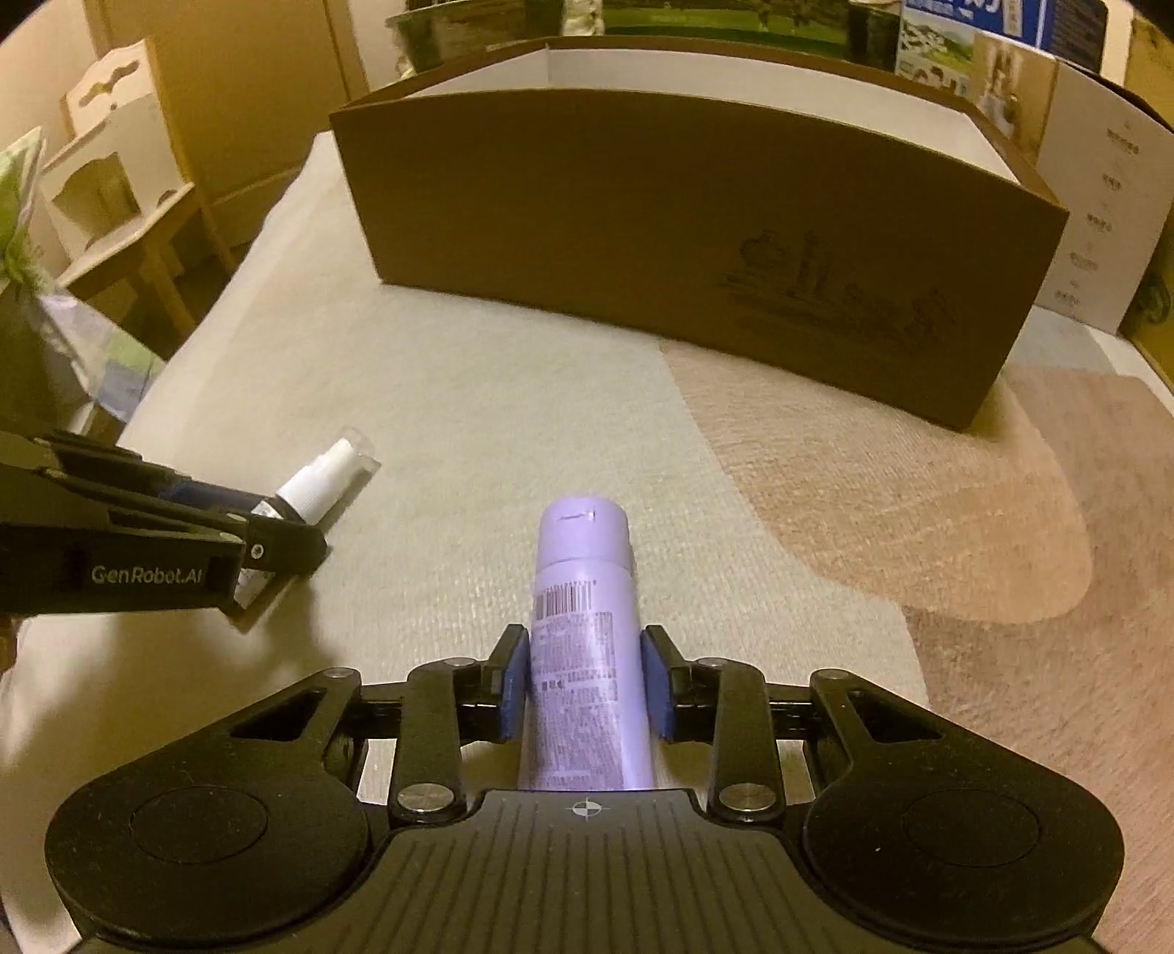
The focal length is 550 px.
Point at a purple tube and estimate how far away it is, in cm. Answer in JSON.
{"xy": [588, 713], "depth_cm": 11.6}
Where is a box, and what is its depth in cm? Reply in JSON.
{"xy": [817, 216], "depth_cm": 16.9}
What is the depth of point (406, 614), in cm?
17.9
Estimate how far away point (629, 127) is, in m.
0.171
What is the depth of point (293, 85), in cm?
116.5
